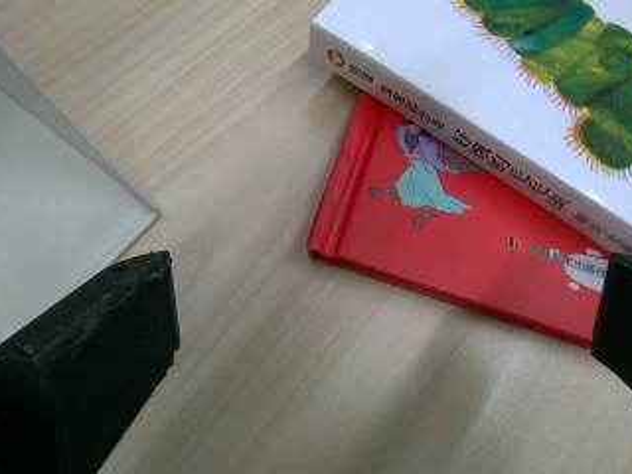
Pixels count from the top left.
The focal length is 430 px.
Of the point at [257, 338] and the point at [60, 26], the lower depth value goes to the point at [257, 338].
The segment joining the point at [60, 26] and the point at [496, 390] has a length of 18.9 centimeters.
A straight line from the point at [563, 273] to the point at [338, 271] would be 6.6 centimeters long.
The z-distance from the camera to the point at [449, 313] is 12.6 centimeters.
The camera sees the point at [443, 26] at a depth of 12.9 centimeters.
